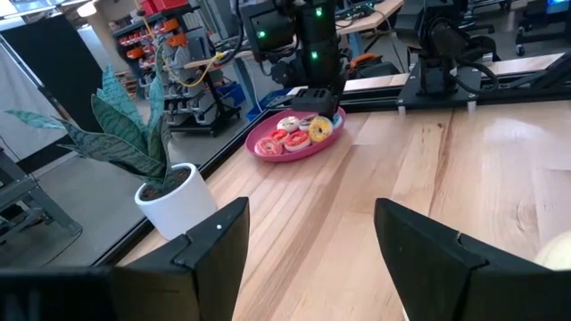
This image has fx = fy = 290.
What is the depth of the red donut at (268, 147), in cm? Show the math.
True size ~ 4.9 cm
Opposite edges: (255, 146), (282, 146)
Size in pixels = 282 - 255 = 27 px
Distance from the camera = focal length * true size / size in pixels = 290 * 4.9 / 27 = 52.6 cm
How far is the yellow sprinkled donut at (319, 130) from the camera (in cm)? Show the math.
True size ~ 4.5 cm
Opposite edges: (310, 138), (329, 119)
Size in pixels = sqrt((329 - 310)**2 + (138 - 119)**2) = 27 px
Distance from the camera = focal length * true size / size in pixels = 290 * 4.5 / 27 = 48.3 cm
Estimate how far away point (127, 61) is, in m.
3.46
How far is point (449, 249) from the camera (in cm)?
6.6
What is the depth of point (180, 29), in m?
2.88
